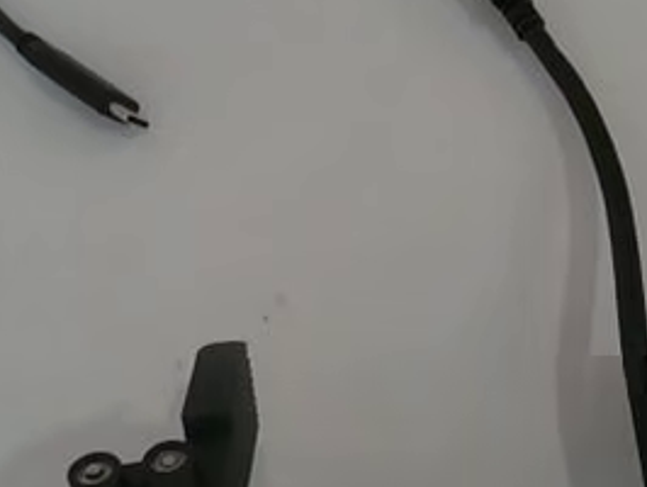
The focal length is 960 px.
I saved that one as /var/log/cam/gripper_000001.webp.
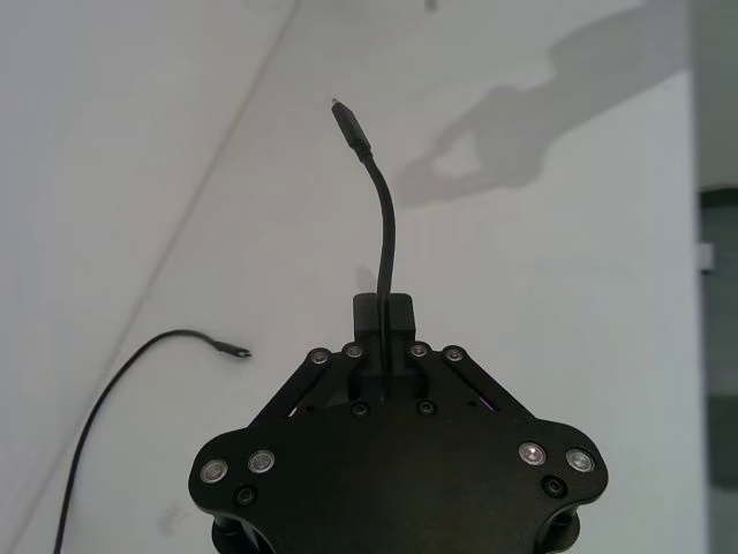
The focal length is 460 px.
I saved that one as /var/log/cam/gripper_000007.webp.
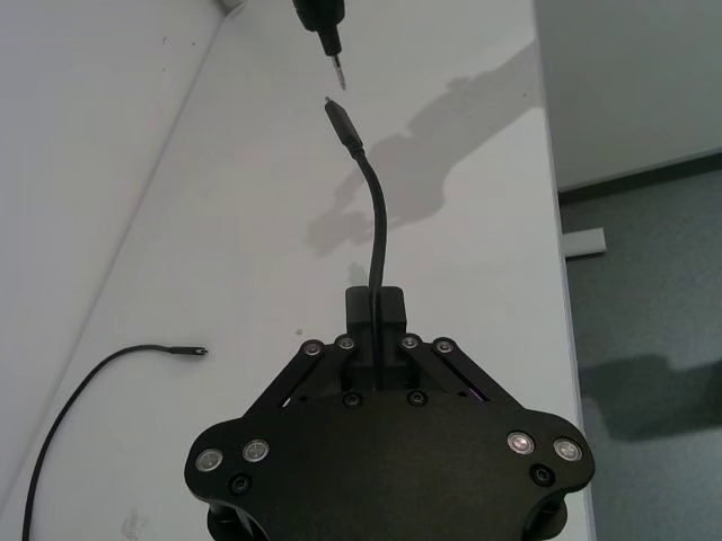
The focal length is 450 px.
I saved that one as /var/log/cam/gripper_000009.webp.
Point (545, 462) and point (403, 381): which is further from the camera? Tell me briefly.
Probably point (403, 381).
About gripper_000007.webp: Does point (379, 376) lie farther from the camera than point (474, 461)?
yes
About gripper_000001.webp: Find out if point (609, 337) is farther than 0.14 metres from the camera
yes
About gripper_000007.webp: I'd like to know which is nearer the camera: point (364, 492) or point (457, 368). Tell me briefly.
Point (364, 492) is nearer the lens.
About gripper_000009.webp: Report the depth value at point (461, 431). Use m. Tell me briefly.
0.106 metres, roughly.
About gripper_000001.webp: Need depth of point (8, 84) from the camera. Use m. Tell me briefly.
I'd estimate 0.236 metres.
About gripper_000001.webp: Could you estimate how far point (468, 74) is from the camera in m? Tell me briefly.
Around 0.206 metres.
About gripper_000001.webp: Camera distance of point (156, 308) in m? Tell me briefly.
About 0.203 metres.
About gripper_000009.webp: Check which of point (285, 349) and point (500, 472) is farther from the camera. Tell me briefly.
Farther: point (285, 349)
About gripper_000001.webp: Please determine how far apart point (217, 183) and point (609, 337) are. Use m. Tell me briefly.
I get 0.090 metres.
